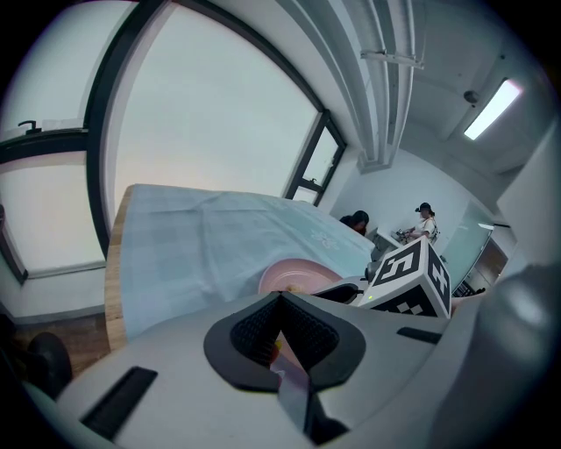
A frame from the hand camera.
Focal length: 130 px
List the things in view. gripper, pink plate, table with cloth, marker cube, windows, ceiling ducts, light, people
How far is the plate located at x=296, y=275 from me, looking through this camera? Maybe 28.6 cm.
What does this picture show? A fisheye view of a gripper reaching toward a pink plate by a cloth-covered table in a bright room.
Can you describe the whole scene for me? A dark gripper is in the foreground, in front of a table covered with a pale blue cloth, with a pink plate near its edge. A white cube with black marker patterns sits to the right. Behind are large frosted windows with dark frames, white ceiling ducts and two people in the background.
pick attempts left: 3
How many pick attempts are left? 3 attempts
